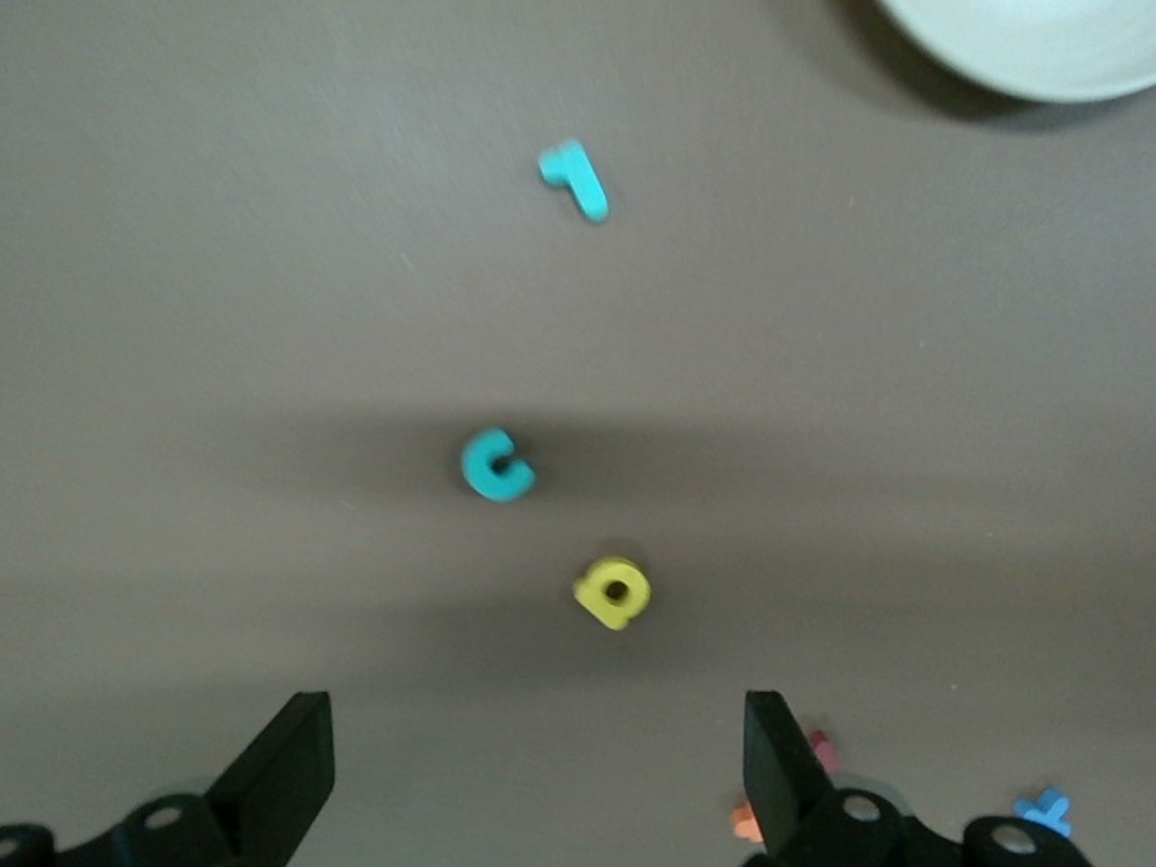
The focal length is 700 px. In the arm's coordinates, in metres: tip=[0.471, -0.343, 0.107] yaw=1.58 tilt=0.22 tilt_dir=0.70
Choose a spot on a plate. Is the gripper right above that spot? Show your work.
Plate: at (1034, 49)
Spot straight below the gripper: (516, 529)
Gap right in the picture: about 0.192 m
Gap up in the picture: about 0.170 m
Picture right, in the arm's axes = (cos(yaw), sin(yaw)) = (cos(1.58), sin(1.58)) = (-0.009, 1.000)
Picture up, in the arm's axes = (-sin(yaw), cos(yaw)) = (-1.000, -0.009)
Move = gap right * picture right + gap up * picture up = 0.192 * (-0.009, 1.000) + 0.170 * (-1.000, -0.009) = (-0.172, 0.190) m
Target = tip + move = (0.471, -0.343) + (-0.172, 0.190) = (0.299, -0.153) m
Distance to move = sqrt((-0.172)^2 + 0.190^2) = 0.256 m
Lined up (within 0.02 m)? 0.256 >= 0.02, so no
